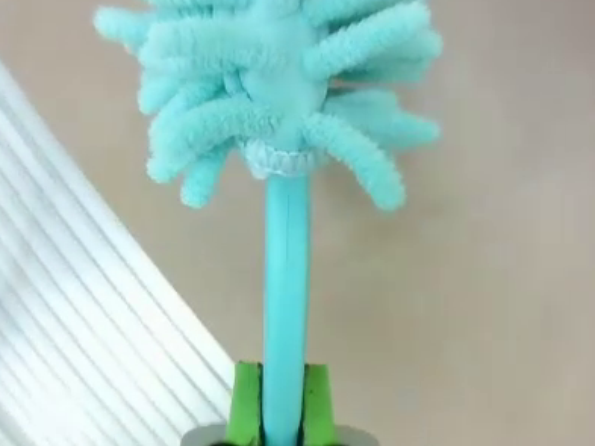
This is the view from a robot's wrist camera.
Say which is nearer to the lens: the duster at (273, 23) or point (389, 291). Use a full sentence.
In the comparison between the duster at (273, 23) and point (389, 291), the closer to the camera is the duster at (273, 23).
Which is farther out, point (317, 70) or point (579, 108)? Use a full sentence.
Measured from the camera, the farther of point (317, 70) and point (579, 108) is point (579, 108).
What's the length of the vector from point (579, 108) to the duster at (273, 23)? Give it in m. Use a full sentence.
The segment joining point (579, 108) and the duster at (273, 23) has a length of 0.283 m.
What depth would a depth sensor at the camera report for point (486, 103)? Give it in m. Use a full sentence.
The depth of point (486, 103) is 0.323 m.
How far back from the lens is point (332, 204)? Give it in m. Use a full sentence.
Looking through the camera, point (332, 204) is about 0.352 m away.
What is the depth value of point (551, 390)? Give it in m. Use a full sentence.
From where the picture was taken, point (551, 390) is about 0.354 m away.
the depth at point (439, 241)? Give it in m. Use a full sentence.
The camera depth at point (439, 241) is 0.346 m.
